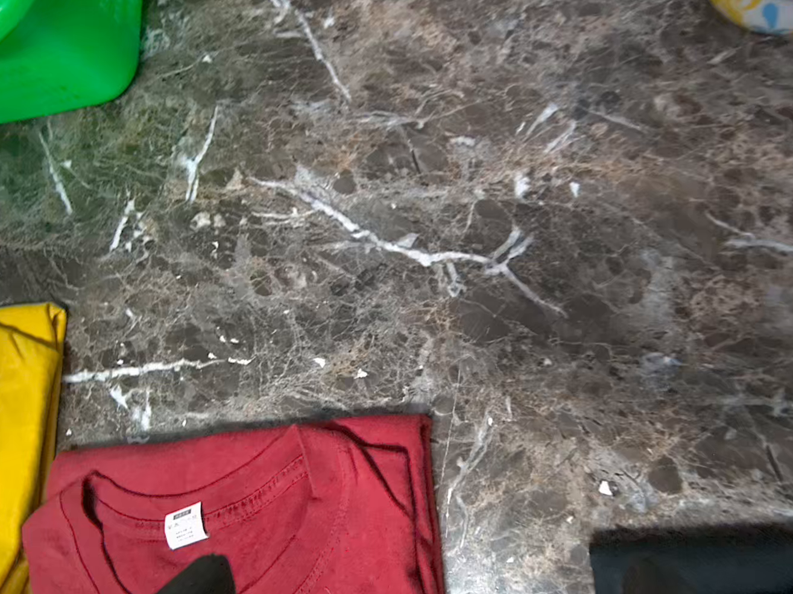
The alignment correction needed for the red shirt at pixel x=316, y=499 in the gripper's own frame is 6.1 cm to the left and 9.3 cm down.
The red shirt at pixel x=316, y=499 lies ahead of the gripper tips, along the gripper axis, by 10.6 cm.
